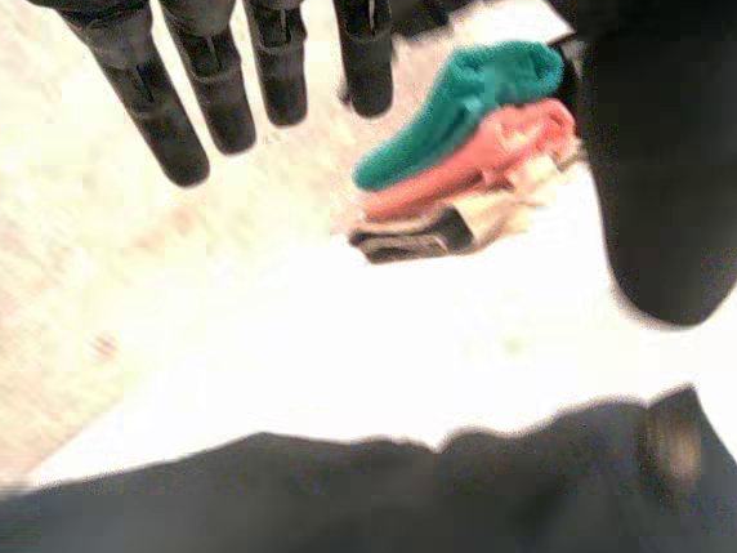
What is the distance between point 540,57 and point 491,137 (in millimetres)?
123

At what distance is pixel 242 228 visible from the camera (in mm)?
804

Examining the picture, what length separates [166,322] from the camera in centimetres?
68.5

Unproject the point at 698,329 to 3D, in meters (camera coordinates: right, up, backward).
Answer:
(0.179, -0.029, -0.270)

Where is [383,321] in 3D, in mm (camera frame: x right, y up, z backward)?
(14, -42, -469)

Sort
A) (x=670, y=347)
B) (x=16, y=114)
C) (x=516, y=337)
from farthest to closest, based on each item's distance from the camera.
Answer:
(x=16, y=114) → (x=516, y=337) → (x=670, y=347)

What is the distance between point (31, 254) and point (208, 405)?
290 millimetres

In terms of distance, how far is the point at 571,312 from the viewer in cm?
34.0

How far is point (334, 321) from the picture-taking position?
53.1 centimetres

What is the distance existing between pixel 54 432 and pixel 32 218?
0.24 metres

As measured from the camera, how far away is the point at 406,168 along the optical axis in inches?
21.81

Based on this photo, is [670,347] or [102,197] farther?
[102,197]

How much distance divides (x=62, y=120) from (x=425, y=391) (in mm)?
574

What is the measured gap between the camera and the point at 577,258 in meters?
0.40

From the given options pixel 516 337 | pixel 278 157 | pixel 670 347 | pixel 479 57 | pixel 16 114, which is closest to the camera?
pixel 670 347

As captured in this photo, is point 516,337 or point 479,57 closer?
point 516,337

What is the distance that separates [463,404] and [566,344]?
7.4 centimetres

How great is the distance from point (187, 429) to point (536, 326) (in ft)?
1.03

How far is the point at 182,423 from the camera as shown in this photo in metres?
0.48

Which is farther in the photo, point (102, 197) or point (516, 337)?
point (102, 197)

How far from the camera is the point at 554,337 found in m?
0.32

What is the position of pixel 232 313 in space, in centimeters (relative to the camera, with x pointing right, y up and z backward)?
(-20.4, -5.6, -76.3)

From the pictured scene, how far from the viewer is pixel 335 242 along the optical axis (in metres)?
0.89
